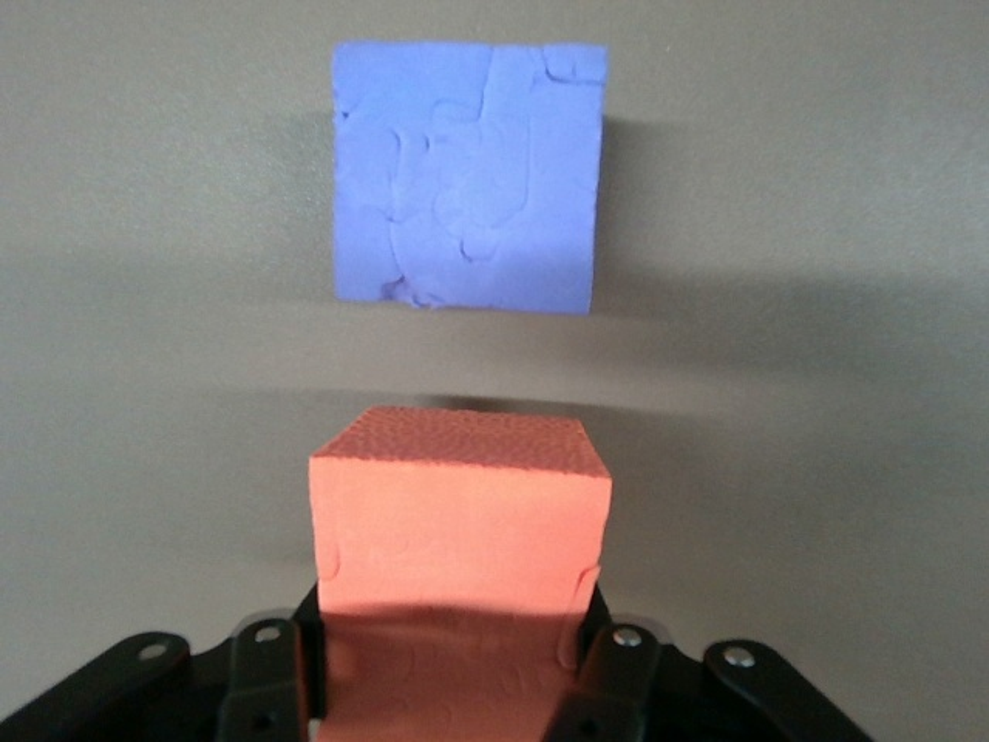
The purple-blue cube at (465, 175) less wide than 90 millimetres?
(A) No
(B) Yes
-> (B)
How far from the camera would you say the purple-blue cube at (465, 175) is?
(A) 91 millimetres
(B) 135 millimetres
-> (B)
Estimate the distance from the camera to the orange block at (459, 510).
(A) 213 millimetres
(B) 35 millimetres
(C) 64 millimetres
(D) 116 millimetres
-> (D)
